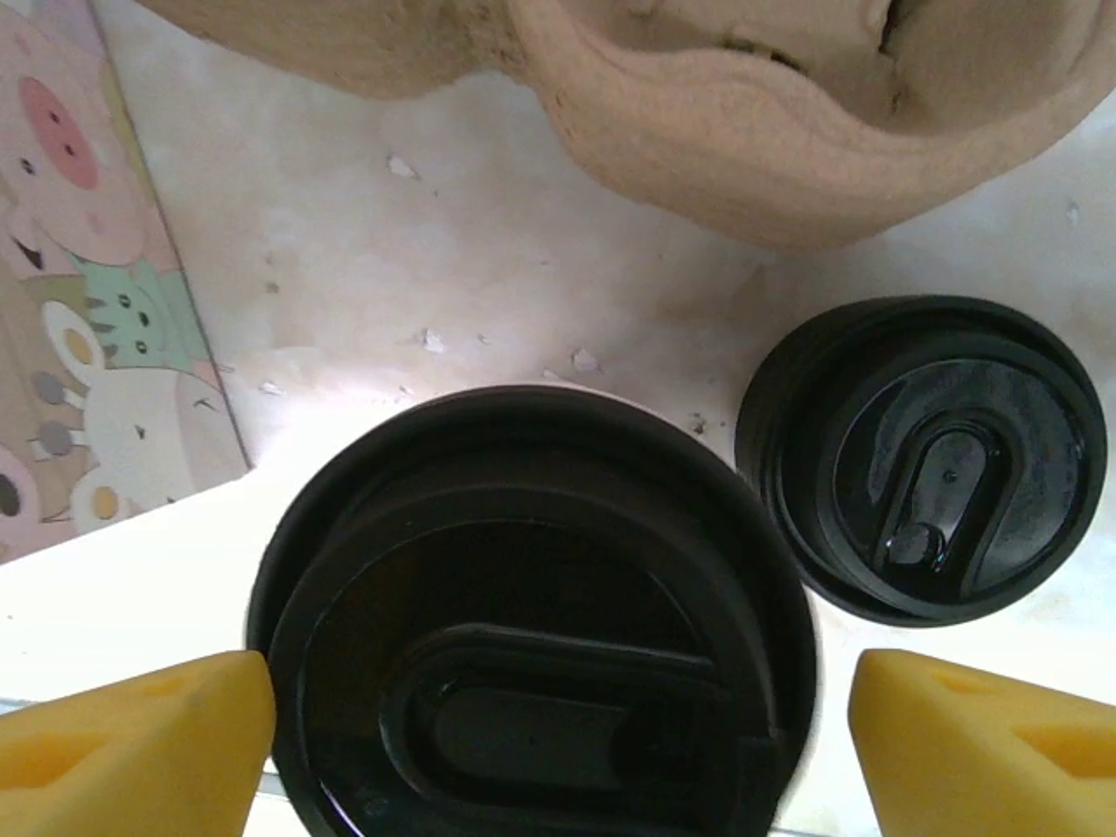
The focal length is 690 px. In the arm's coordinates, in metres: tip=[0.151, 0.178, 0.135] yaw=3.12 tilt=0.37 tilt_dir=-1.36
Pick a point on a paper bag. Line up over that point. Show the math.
Paper bag: at (88, 401)
Going straight down, the gripper lands at: (563, 685)
Error right in the image: about -0.118 m
Error up in the image: about 0.034 m
Image right, in the arm's axes = (cos(yaw), sin(yaw)) = (cos(3.12), sin(3.12)) = (-1.000, 0.022)
Image up, in the arm's axes = (-sin(yaw), cos(yaw)) = (-0.022, -1.000)
Move = error right * image right + error up * image up = -0.118 * (-1.000, 0.022) + 0.034 * (-0.022, -1.000) = (0.117, -0.037) m
New position = tip + move = (0.151, 0.178) + (0.117, -0.037) = (0.268, 0.141) m
Length of the move = sqrt(0.117^2 + (-0.037)^2) = 0.123 m
Lined up before moving (within 0.02 m)? 0.123 >= 0.02, so no
